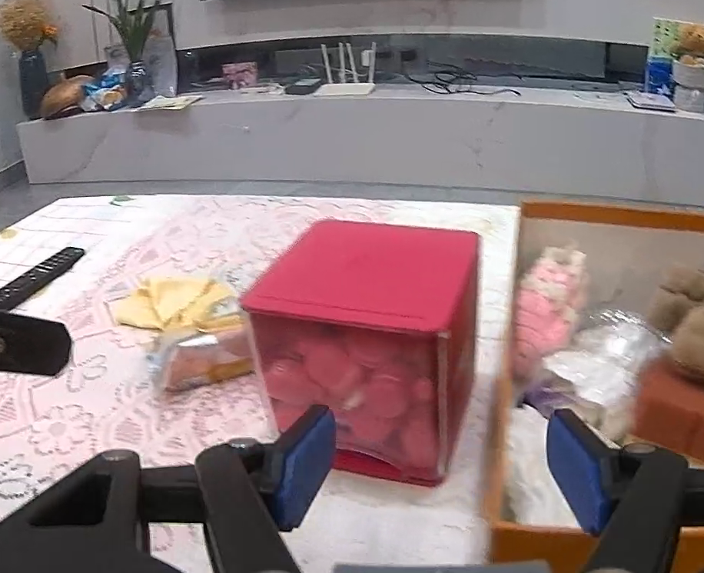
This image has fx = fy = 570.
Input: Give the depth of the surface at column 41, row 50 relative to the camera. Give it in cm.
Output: ~231 centimetres
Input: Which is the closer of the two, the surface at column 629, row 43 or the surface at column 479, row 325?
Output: the surface at column 479, row 325
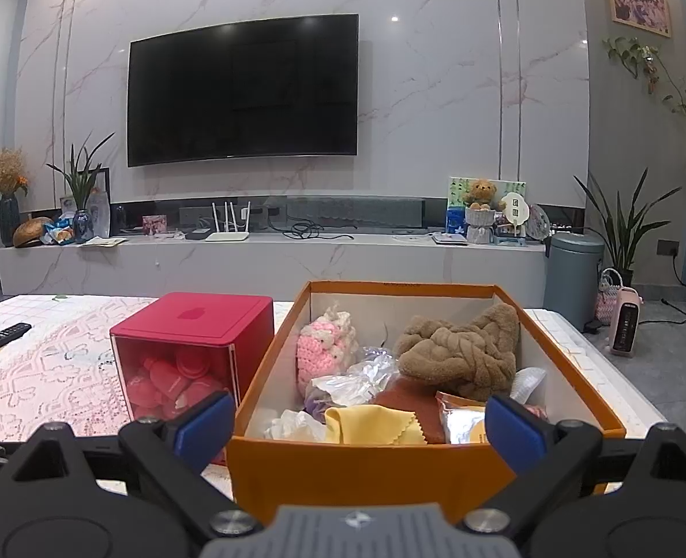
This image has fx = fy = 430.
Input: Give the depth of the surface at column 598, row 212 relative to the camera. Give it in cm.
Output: ~190 centimetres
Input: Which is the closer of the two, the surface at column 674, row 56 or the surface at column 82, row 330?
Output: the surface at column 82, row 330
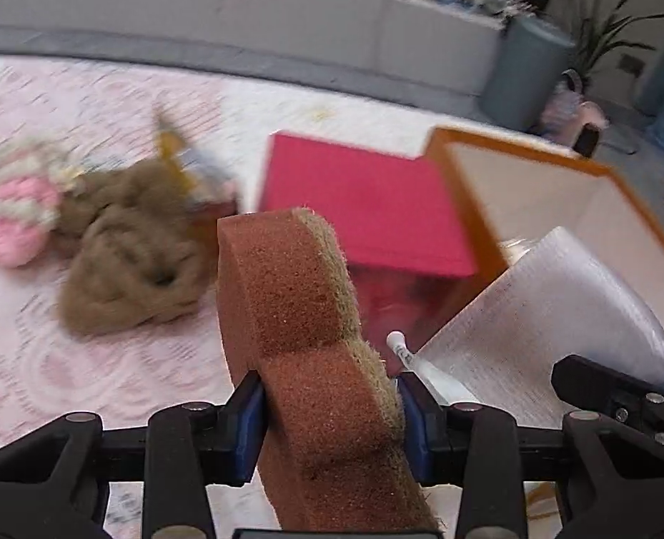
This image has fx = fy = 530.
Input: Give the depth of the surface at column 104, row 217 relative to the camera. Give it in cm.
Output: ~33 centimetres
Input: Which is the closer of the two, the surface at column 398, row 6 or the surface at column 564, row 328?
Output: the surface at column 564, row 328
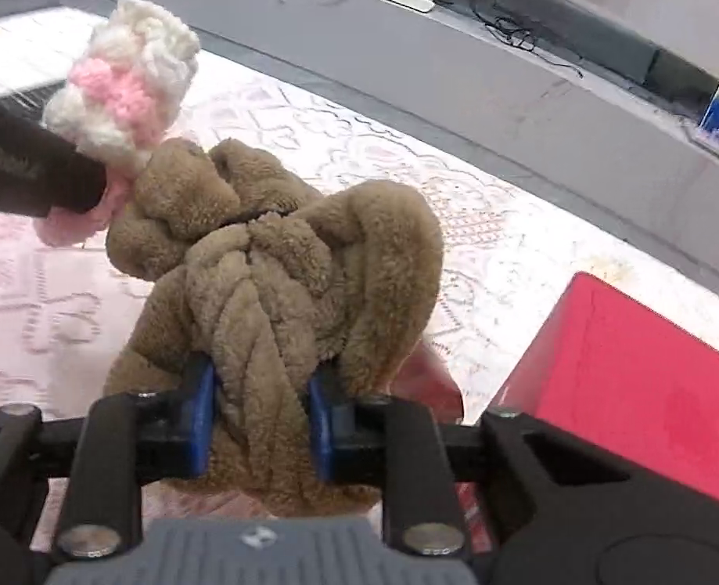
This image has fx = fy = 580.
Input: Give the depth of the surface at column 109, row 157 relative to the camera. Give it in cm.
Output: ~17 centimetres
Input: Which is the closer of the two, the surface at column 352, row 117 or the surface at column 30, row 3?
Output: the surface at column 352, row 117
